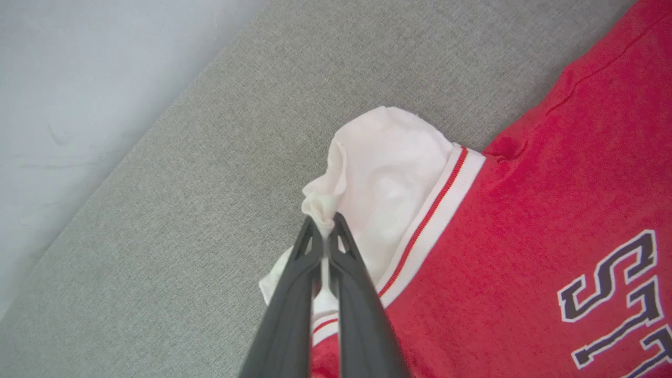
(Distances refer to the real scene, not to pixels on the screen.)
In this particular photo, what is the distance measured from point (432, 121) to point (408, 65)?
0.042m

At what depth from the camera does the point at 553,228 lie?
0.472 feet

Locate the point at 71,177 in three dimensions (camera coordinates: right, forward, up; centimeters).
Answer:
(-26.4, 24.7, 0.4)

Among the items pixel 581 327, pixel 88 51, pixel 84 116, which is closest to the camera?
pixel 581 327

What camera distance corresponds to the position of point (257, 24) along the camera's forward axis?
0.664 feet

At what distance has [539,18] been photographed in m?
0.158

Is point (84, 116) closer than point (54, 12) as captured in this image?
No

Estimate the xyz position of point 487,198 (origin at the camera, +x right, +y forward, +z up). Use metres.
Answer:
(0.090, 0.151, -0.010)

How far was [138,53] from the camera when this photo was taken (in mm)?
209

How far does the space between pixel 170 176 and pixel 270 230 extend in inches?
3.71

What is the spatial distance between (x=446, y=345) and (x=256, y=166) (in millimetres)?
166

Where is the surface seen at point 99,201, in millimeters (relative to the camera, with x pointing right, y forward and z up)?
(-202, 214, -18)

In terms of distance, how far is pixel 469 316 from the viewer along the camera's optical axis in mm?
147

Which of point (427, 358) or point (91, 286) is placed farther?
point (91, 286)

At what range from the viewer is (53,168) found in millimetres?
226

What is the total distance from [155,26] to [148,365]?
0.264 m

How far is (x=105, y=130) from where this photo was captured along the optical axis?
9.49 inches

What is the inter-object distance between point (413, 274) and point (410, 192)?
4.9 centimetres

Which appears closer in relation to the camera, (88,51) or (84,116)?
(88,51)

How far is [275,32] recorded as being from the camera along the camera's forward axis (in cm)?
19.7

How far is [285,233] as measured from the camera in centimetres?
17.8

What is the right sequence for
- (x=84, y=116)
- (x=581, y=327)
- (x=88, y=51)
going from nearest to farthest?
(x=581, y=327) → (x=88, y=51) → (x=84, y=116)

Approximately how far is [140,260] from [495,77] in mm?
286
